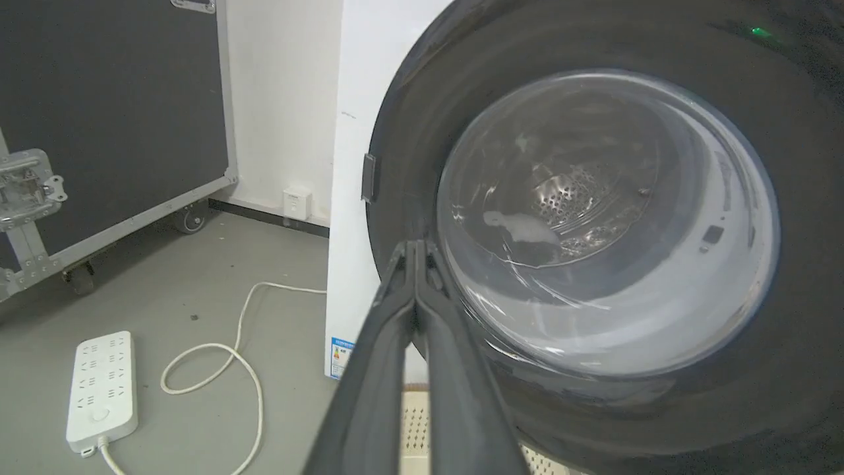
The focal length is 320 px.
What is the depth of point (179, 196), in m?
0.917
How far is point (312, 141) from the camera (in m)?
1.038
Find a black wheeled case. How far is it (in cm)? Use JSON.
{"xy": [112, 99], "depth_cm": 66.2}
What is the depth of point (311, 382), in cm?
65.7
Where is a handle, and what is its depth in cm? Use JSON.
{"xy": [368, 177], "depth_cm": 40.4}
